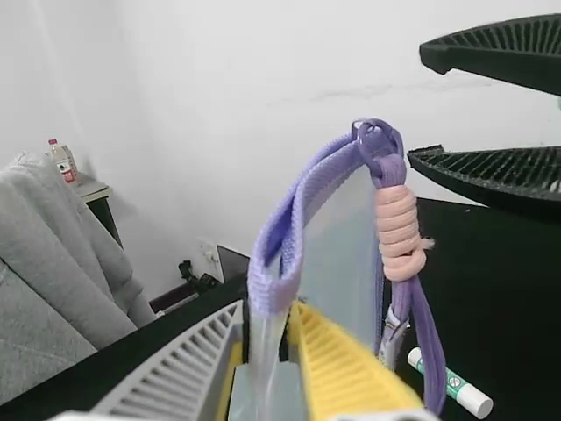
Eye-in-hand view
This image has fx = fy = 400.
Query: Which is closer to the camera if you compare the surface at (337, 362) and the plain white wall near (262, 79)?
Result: The surface at (337, 362), by the look of it.
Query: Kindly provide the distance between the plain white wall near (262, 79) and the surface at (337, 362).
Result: 980 mm or so.
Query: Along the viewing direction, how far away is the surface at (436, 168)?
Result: I'd estimate 184 mm.
